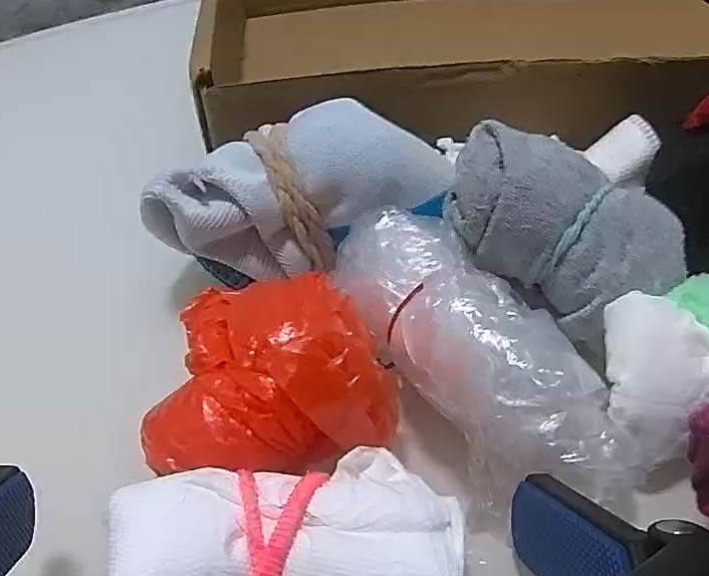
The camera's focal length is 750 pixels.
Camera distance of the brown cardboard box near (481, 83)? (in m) 0.243
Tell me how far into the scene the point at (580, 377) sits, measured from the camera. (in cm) 15.4
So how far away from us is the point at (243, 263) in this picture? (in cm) 20.7
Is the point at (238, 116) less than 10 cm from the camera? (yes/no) no
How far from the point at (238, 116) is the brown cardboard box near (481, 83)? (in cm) 8.3
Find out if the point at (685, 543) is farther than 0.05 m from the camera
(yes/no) yes
